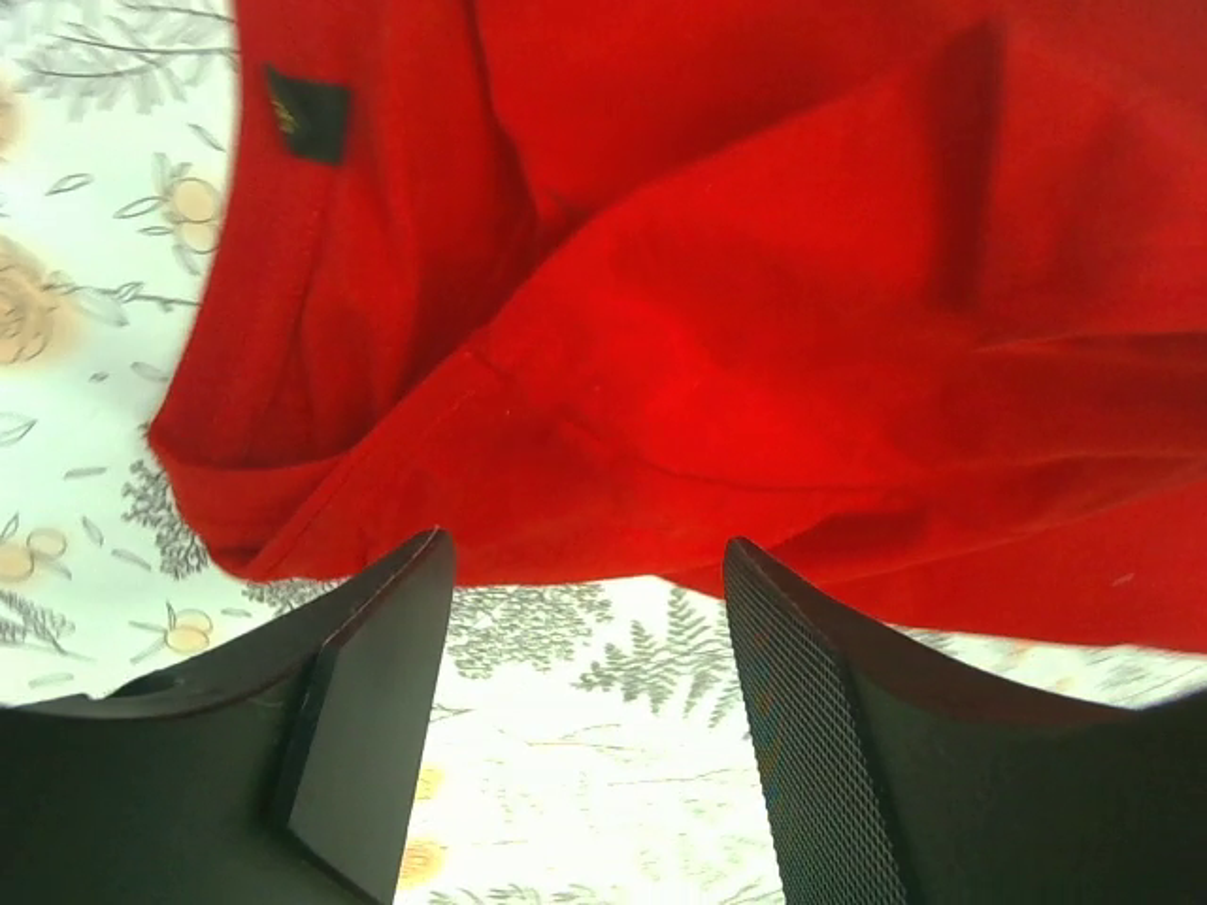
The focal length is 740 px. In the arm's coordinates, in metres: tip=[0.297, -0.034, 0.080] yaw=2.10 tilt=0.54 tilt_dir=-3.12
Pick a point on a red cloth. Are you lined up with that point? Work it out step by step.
Red cloth: at (647, 283)
Spot straight below the gripper: (537, 466)
Offset right in the image ≈ 0.027 m
Offset up in the image ≈ 0.044 m
Image right, in the arm's axes = (cos(yaw), sin(yaw)) = (cos(2.10), sin(2.10)) = (-0.505, 0.863)
Image up, in the arm's axes = (-sin(yaw), cos(yaw)) = (-0.863, -0.505)
Move = offset right · image right + offset up · image up = 0.027 · (-0.505, 0.863) + 0.044 · (-0.863, -0.505) = (-0.052, 0.001) m
Target = tip + move = (0.297, -0.034) + (-0.052, 0.001) = (0.245, -0.033) m
Length of the move = √((-0.052)² + 0.001²) = 0.052 m
Lined up (within 0.02 m)? 0.052 ≥ 0.02, so no
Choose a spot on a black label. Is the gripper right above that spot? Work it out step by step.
Black label: at (312, 108)
Spot straight below the gripper: (537, 466)
Offset right in the image ≈ -0.043 m
Offset up in the image ≈ 0.082 m
Image right, in the arm's axes = (cos(yaw), sin(yaw)) = (cos(2.10), sin(2.10)) = (-0.505, 0.863)
Image up, in the arm's axes = (-sin(yaw), cos(yaw)) = (-0.863, -0.505)
Move = offset right · image right + offset up · image up = -0.043 · (-0.505, 0.863) + 0.082 · (-0.863, -0.505) = (-0.049, -0.079) m
Target = tip + move = (0.297, -0.034) + (-0.049, -0.079) = (0.248, -0.113) m
Length of the move = √((-0.049)² + (-0.079)²) = 0.093 m
Lined up (within 0.02 m)? 0.093 ≥ 0.02, so no
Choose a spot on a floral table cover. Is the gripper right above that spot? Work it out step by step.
Floral table cover: at (589, 773)
Spot straight below the gripper: (537, 466)
Offset right in the image ≈ 0.020 m
Offset up in the image ≈ -0.139 m
Image right, in the arm's axes = (cos(yaw), sin(yaw)) = (cos(2.10), sin(2.10)) = (-0.505, 0.863)
Image up, in the arm's axes = (-sin(yaw), cos(yaw)) = (-0.863, -0.505)
Move = offset right · image right + offset up · image up = 0.020 · (-0.505, 0.863) + (-0.139) · (-0.863, -0.505) = (0.110, 0.087) m
Target = tip + move = (0.297, -0.034) + (0.110, 0.087) = (0.407, 0.053) m
Length of the move = √(0.110² + 0.087²) = 0.140 m
Lined up (within 0.02 m)? 0.140 ≥ 0.02, so no
